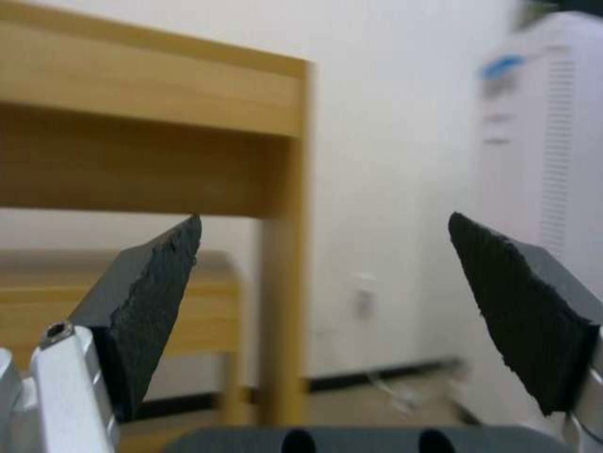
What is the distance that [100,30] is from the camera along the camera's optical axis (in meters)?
0.436

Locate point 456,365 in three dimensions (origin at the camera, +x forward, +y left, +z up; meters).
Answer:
(1.479, -0.750, -0.511)

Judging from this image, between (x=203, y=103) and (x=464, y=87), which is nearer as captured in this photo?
(x=203, y=103)

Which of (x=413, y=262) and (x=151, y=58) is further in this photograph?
(x=413, y=262)

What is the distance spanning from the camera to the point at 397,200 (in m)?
1.370

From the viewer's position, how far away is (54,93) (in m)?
0.423

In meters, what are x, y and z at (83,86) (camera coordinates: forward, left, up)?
(0.432, 0.315, 0.149)

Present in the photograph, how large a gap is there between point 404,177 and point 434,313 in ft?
1.650

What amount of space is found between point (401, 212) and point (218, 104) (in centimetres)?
107.1

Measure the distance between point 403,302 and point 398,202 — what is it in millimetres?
341

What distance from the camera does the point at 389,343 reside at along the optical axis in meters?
1.374

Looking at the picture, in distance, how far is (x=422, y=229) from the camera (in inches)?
55.28

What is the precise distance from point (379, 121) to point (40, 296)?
1.223m

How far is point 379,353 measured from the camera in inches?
53.66

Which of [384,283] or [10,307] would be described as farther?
[384,283]

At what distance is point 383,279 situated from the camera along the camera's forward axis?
4.463ft

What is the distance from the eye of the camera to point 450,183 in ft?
4.708

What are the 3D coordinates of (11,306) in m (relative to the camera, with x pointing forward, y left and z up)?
(0.441, 0.426, -0.088)

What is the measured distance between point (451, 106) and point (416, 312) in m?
0.744

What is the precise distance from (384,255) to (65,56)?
119.9 centimetres

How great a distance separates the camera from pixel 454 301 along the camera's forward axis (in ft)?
4.786
